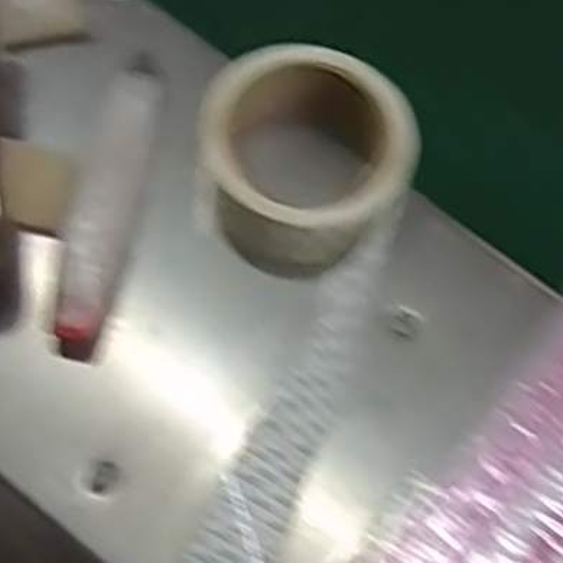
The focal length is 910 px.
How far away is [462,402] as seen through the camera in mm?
411

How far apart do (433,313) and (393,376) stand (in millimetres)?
42

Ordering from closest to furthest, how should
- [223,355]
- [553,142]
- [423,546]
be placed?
[423,546] < [223,355] < [553,142]

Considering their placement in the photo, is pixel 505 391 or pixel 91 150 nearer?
pixel 505 391

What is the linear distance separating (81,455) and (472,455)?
0.570 ft

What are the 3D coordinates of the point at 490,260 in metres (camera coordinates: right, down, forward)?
(0.101, -0.010, 0.447)

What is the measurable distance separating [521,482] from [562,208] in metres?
0.569

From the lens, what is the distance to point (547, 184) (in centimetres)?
90.5

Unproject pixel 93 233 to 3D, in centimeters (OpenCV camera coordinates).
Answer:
(-8.8, -2.2, 42.0)

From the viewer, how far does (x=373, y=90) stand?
1.440 feet

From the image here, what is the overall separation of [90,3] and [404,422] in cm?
27.9

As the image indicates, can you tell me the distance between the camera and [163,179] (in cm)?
45.9

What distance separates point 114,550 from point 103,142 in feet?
0.651

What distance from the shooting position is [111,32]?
496mm

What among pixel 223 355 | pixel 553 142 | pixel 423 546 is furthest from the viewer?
pixel 553 142

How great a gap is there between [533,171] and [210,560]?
0.637m

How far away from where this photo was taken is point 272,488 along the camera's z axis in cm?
39.0

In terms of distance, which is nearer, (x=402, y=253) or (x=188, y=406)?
(x=188, y=406)

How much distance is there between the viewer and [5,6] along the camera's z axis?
0.462 m

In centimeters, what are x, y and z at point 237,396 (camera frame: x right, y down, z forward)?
(-2.0, 5.3, 41.4)

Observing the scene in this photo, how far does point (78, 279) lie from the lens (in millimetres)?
414

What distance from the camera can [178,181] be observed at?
0.460 meters

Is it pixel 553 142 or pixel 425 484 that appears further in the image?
pixel 553 142
